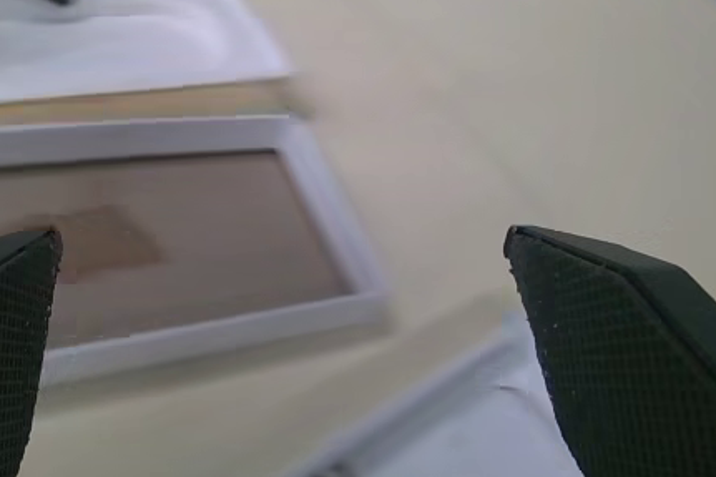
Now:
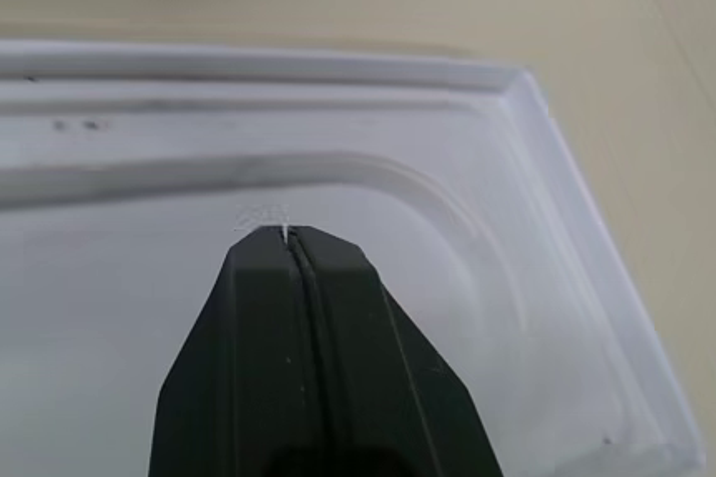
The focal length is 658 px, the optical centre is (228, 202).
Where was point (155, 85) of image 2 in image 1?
[21, 107]
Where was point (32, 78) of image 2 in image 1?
out of view
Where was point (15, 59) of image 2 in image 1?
out of view
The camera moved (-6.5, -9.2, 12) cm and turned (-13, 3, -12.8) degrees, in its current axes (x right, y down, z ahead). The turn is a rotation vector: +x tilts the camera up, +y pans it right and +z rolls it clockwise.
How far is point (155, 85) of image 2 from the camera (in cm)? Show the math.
Match in image 1: (21, 107)
Lens distortion: small
Without the rotation = (21, 107) rotated by (13, -3, 12.8) degrees = (13, -109)
Parallax in y = -109 - 85 = -194 px
Pixels from centre = -109 - 202 = -311 px
Depth = (focal length * move down - pixels from centre * move ahead) / parallax = (658 * (-9.2) - (-311) * 12) / (-194) = (-6053.6 - (-3732)) / (-194) = -2321.6 / (-194) = 12.0 cm
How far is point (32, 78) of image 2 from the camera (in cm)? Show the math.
Match in image 1: out of view, so can't triangulate
Depth by eye: about 11.2 cm
